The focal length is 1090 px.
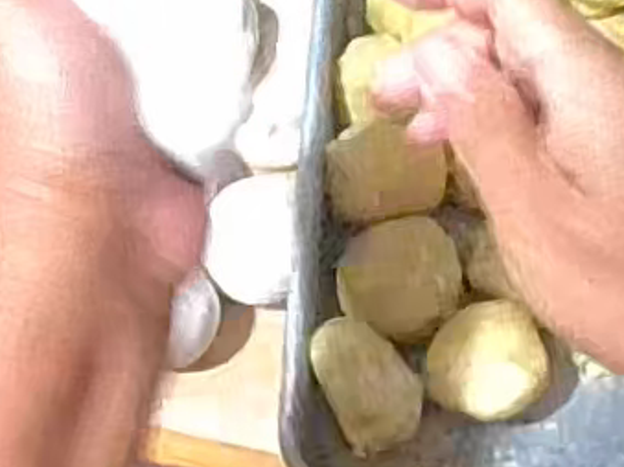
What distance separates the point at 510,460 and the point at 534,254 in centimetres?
19.8

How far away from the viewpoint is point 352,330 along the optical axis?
43.2cm

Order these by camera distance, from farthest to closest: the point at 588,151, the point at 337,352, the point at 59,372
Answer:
the point at 337,352 → the point at 588,151 → the point at 59,372

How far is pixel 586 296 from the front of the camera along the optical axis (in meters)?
0.28

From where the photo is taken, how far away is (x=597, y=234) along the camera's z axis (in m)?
0.28

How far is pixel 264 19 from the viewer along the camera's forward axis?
539 millimetres

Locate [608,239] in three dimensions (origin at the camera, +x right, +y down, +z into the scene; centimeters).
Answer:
(7.5, 0.2, 27.9)

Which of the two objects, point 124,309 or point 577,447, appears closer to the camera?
point 124,309

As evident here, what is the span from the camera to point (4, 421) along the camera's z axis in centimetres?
24.4

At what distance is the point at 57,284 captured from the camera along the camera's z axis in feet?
0.82

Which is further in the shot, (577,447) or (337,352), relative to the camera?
(577,447)

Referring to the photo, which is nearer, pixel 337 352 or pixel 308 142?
pixel 337 352

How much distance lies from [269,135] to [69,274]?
10.34 inches

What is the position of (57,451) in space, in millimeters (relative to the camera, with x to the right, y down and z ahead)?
(-59, 51, 252)

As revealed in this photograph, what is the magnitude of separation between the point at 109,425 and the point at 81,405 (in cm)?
1.0

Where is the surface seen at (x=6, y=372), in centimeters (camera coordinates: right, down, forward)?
(-7.0, 3.2, 24.5)

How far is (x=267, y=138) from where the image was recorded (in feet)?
1.66

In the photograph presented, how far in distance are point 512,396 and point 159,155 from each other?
0.23m

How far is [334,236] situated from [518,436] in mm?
115

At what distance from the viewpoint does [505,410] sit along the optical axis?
17.45 inches

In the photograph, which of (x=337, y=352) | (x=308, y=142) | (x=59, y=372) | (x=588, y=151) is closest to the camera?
(x=59, y=372)

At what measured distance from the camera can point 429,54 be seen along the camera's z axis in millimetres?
302

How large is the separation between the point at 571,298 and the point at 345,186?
0.19 m
